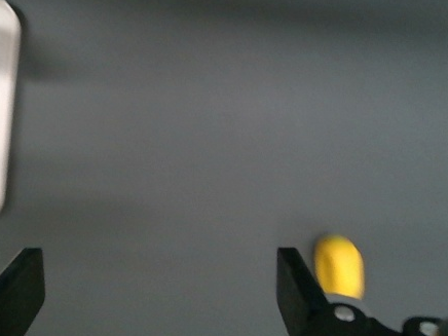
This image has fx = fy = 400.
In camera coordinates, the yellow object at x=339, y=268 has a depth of 0.470 m.
